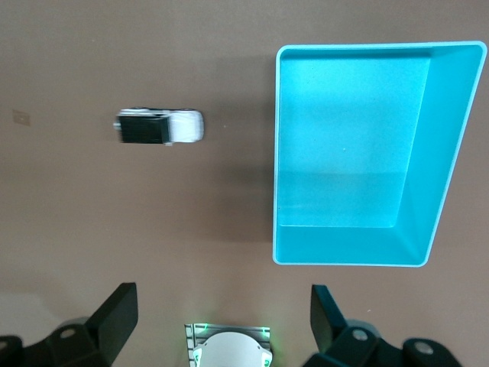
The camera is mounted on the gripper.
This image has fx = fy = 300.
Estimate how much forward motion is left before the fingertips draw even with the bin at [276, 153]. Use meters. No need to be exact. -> Estimated 0.26 m.
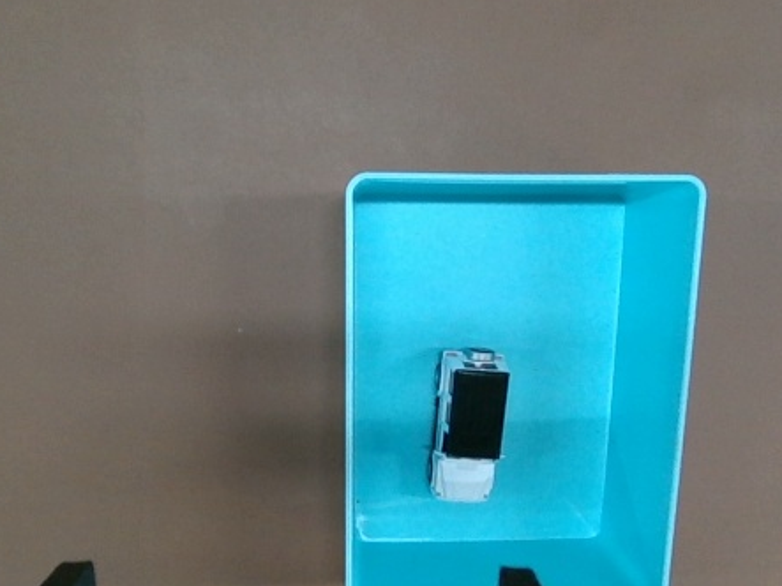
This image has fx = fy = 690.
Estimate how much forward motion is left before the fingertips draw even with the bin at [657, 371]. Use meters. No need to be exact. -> Estimated 0.34 m.
